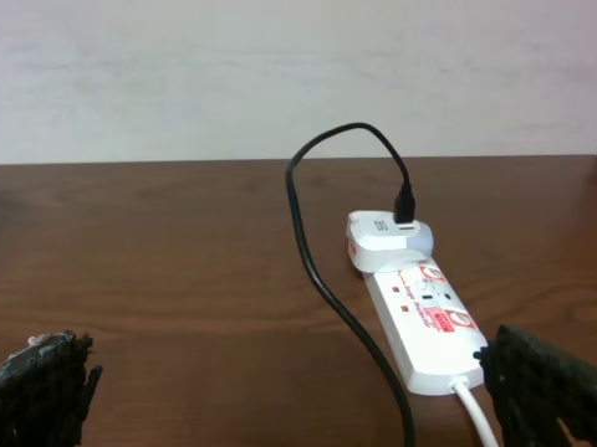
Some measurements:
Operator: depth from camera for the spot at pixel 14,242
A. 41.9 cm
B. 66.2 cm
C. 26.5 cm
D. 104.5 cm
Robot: A
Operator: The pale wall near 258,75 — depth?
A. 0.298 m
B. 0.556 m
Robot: B
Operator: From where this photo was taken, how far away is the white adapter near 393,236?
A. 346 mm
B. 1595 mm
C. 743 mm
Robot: A
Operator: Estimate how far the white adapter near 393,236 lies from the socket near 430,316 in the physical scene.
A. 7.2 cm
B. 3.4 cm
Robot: A
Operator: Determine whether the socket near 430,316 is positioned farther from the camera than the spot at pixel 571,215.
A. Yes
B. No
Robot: B
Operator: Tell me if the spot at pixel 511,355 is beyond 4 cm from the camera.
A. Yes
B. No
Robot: A
